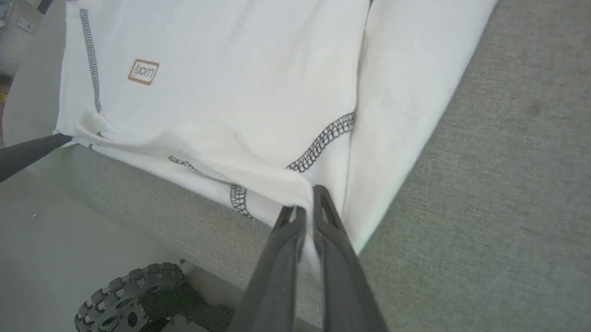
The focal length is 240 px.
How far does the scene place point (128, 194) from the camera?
19.6 cm

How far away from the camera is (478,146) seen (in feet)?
0.368

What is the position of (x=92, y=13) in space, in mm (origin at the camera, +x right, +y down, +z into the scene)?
(-212, -159, 245)

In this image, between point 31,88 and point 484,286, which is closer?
point 484,286

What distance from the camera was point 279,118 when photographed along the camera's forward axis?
14.8cm

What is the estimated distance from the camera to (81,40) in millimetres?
245

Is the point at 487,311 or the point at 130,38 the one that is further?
the point at 130,38

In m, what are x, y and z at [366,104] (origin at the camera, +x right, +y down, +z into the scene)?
(0.038, -0.033, 0.128)

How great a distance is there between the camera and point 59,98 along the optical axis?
0.802 feet

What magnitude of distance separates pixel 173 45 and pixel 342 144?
0.167 meters

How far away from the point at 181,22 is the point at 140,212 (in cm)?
15.6

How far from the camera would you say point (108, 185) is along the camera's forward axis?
0.679 feet

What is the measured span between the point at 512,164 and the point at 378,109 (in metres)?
0.066

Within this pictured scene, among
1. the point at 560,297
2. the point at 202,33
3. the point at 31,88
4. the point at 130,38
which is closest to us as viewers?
the point at 560,297

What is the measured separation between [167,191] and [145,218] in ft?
0.098

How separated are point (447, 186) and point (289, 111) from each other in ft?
0.307

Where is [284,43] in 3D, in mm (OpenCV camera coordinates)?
(-6, -78, 153)

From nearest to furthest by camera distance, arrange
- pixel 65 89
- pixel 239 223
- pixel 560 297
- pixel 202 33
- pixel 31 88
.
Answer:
pixel 560 297 < pixel 239 223 < pixel 202 33 < pixel 65 89 < pixel 31 88

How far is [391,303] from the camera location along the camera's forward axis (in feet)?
0.391

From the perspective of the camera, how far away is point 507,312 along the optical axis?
0.102 meters

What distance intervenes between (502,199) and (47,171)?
0.380 m

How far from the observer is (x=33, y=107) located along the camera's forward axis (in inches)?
10.41

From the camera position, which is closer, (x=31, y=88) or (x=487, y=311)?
(x=487, y=311)
